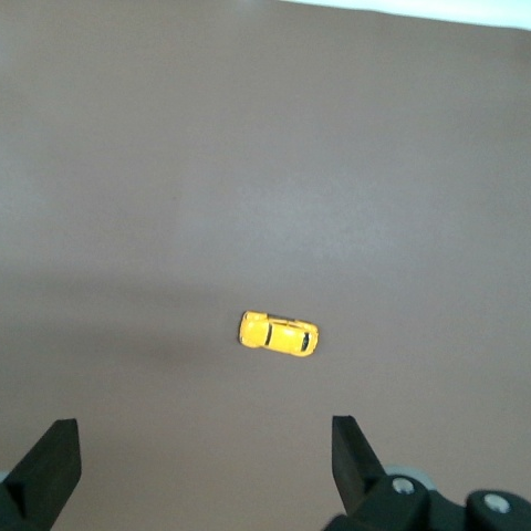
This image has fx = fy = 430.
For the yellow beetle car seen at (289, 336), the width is 0.05 meters.
